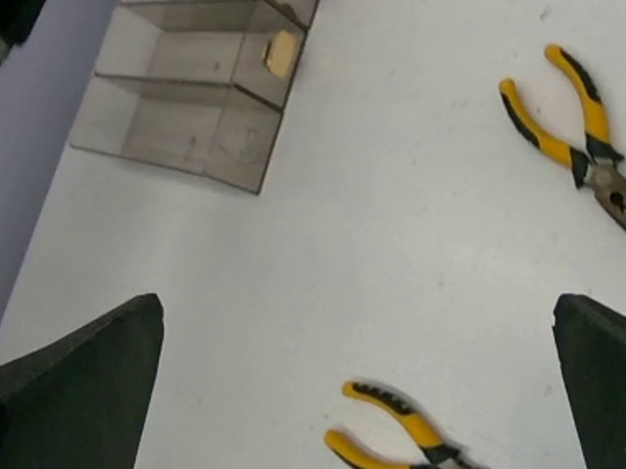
If the handle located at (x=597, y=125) swapped spots with whatever lies at the centre of the frame, would the centre item head left or right? -> right
Viewing the camera frame correctly, on which side of the gripper is the handle, left or right? -> right
